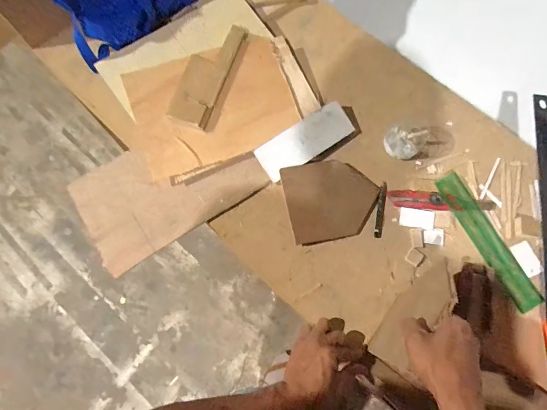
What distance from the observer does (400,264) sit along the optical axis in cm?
56.7

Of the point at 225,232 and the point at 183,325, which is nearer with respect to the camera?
the point at 225,232

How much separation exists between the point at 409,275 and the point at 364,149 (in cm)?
23.6

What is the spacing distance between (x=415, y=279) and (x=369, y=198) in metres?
0.153

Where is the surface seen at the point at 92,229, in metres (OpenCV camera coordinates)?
(-0.299, 0.041, 0.560)

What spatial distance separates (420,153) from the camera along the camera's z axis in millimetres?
626

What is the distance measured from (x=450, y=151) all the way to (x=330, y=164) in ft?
0.751

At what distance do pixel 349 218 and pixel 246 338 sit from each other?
2.633 feet

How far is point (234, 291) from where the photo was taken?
1.246 m

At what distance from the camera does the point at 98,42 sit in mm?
610

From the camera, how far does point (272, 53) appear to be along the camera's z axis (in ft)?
2.074

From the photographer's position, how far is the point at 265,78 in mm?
623

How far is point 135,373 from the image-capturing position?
117.2 centimetres

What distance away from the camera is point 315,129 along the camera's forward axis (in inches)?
23.67

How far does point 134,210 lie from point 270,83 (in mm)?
331

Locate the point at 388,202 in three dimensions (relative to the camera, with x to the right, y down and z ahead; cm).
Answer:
(20.2, -0.5, 59.4)

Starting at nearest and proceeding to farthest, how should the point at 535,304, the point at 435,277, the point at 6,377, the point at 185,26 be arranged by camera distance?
the point at 435,277 < the point at 535,304 < the point at 185,26 < the point at 6,377

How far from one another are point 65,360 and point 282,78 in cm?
120.6

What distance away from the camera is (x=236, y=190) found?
591 millimetres

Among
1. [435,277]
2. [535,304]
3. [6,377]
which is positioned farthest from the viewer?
[6,377]

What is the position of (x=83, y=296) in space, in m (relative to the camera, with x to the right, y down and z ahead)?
(-0.727, 0.352, 1.297)

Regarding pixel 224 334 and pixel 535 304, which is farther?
pixel 224 334

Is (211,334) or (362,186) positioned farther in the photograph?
(211,334)
